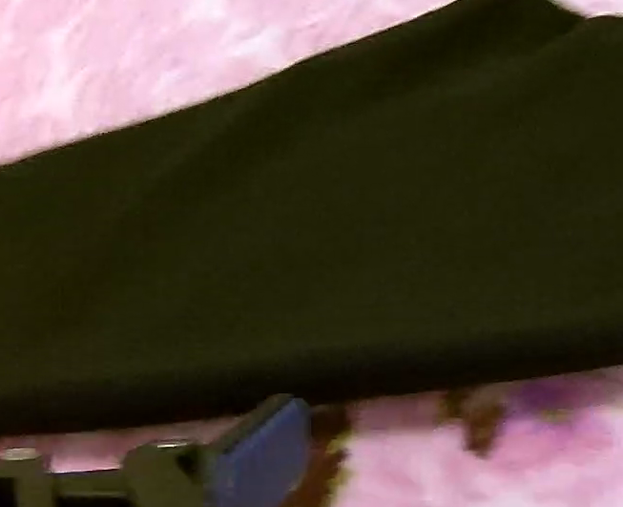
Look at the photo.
### camera to the surface at (344, 86) distance pls
[A] 101.0cm
[B] 61.8cm
[C] 37.8cm
[D] 165.1cm
C

### camera to the surface at (374, 62) distance pls
[A] 76.3cm
[B] 297.0cm
[C] 150.5cm
[D] 38.6cm
D

### camera to the surface at (576, 216) distance pls
[A] 57.6cm
[B] 26.9cm
B

